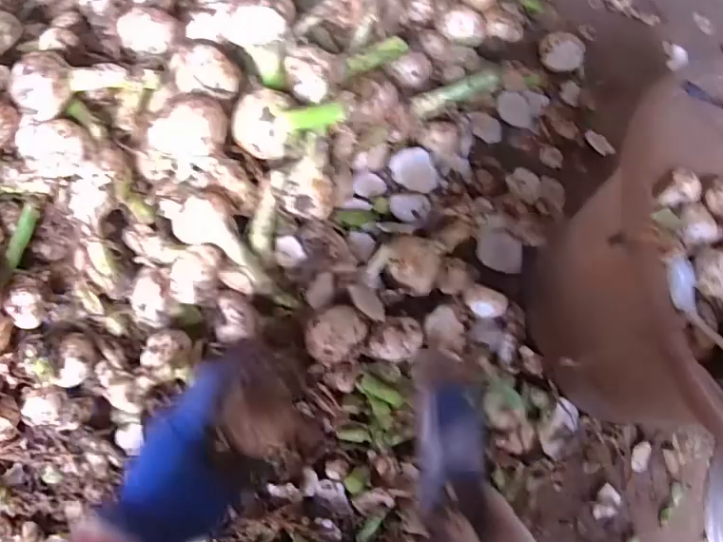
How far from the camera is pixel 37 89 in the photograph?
0.379 m

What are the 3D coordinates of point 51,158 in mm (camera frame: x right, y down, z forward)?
(-236, -93, 404)

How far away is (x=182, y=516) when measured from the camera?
0.330 metres

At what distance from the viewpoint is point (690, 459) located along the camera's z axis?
563 millimetres

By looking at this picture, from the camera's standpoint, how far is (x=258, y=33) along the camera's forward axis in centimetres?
46.5

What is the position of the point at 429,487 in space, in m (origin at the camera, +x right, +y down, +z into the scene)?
(0.054, 0.159, 0.414)

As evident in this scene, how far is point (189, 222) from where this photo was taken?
19.29 inches

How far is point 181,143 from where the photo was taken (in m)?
0.444

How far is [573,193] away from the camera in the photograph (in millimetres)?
641

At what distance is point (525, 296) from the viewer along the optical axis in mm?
600

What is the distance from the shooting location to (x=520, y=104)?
0.679 meters
